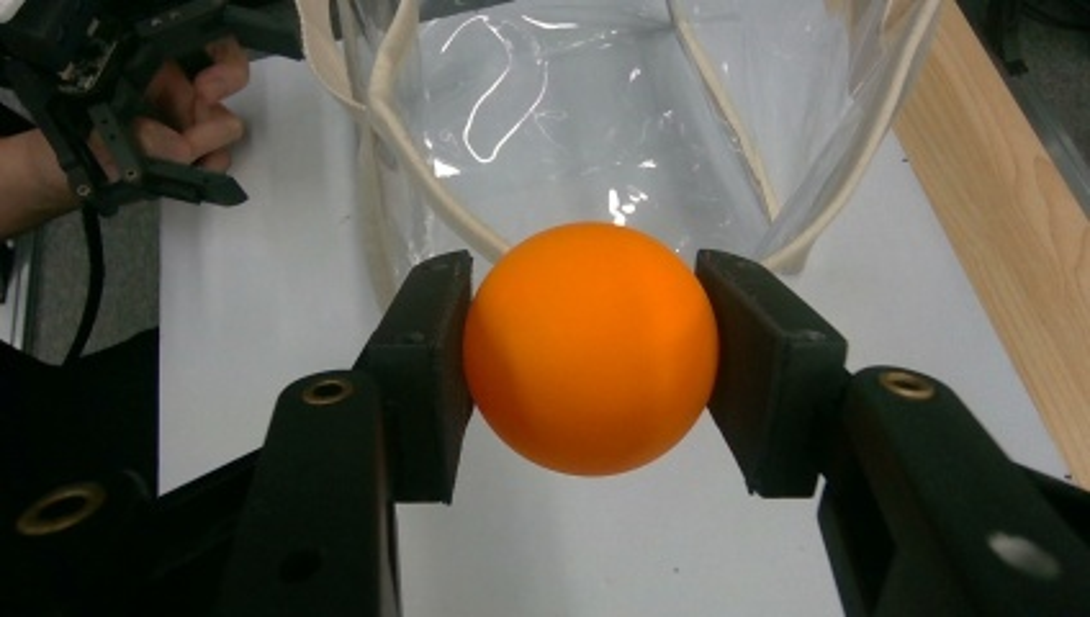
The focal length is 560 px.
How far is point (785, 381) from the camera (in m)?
0.077
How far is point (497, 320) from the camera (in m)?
0.090
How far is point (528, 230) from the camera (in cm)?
36.3
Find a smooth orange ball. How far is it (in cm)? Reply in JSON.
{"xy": [592, 340], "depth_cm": 8.5}
